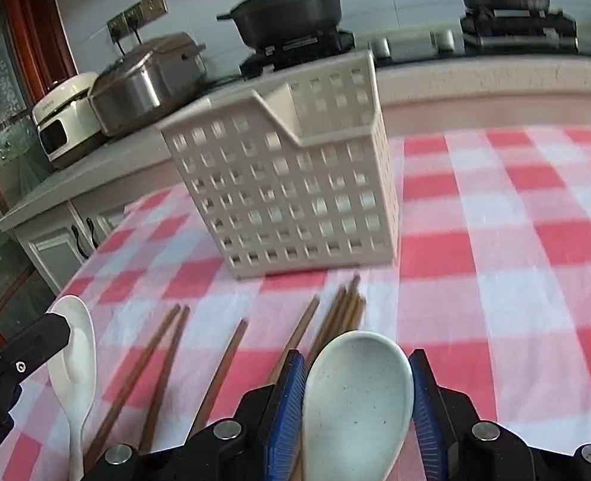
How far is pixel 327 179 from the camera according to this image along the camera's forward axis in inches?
9.31

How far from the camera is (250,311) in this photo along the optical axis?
0.28 m

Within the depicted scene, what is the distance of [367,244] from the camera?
260 millimetres

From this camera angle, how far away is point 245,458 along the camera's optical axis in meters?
0.07

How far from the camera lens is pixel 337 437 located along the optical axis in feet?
0.33

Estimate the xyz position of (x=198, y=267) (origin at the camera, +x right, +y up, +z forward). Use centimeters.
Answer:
(-9.8, -2.6, 36.1)

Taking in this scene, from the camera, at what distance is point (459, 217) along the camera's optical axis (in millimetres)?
292

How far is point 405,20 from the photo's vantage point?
2.805 ft

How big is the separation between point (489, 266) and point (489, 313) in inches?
1.78

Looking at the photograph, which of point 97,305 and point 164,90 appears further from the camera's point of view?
point 164,90

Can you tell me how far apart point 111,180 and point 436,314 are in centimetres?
66.2

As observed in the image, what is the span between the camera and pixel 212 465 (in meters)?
0.07

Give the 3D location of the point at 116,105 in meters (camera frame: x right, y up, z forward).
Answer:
(-0.448, 0.332, 0.781)

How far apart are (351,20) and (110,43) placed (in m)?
0.85

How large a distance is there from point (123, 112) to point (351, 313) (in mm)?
812

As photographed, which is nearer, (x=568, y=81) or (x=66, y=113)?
(x=568, y=81)

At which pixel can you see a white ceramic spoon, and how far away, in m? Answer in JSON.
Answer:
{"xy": [353, 415], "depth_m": 0.103}

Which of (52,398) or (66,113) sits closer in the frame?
(52,398)
